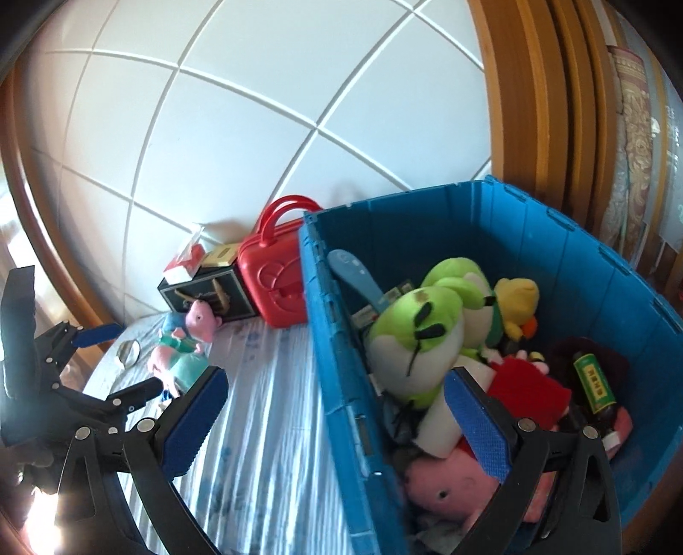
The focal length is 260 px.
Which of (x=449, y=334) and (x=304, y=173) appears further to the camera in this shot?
(x=304, y=173)

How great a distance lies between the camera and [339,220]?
47.7 centimetres

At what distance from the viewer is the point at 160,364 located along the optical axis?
20.63 inches

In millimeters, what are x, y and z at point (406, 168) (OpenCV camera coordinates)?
(181, -320, 614)

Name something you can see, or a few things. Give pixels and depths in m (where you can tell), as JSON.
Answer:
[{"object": "white roll", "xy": [444, 422], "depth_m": 0.214}, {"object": "yellow duck plush", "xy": [516, 303], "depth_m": 0.367}, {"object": "green label", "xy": [595, 384]}, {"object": "red-dressed pink pig plush", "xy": [461, 482], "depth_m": 0.181}, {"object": "green frog plush", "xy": [422, 341], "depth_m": 0.217}]

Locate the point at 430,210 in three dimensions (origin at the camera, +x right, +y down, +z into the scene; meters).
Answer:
(0.188, -0.162, 0.487)

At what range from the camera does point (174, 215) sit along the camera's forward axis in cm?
65.5

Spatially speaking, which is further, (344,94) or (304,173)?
(304,173)

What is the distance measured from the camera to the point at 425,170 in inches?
24.23

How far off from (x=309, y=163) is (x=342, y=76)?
9.53 inches

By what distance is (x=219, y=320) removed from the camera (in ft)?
2.351

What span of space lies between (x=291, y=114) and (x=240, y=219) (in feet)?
1.046

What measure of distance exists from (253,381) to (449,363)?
465 mm

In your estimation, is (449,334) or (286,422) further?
(286,422)

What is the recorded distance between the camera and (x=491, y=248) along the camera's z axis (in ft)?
1.628

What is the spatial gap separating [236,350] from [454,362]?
56.8 centimetres

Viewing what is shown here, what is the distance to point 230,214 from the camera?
67.2 centimetres

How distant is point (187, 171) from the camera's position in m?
0.579
